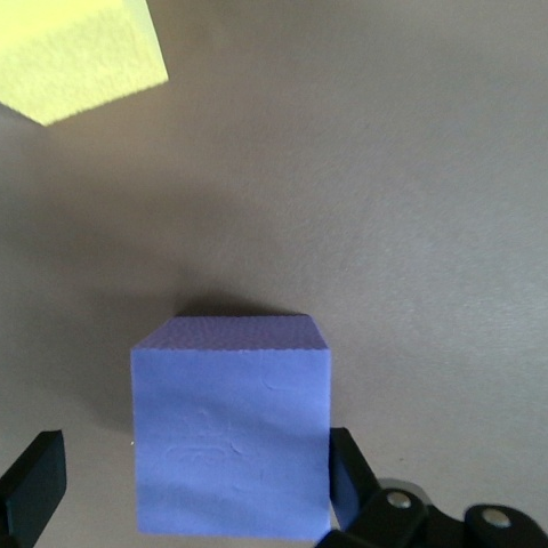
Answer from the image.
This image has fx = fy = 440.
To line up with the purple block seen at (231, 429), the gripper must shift right.
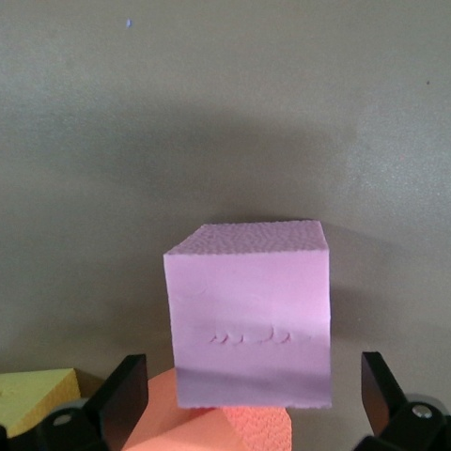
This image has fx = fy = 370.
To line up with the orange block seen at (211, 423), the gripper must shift left.
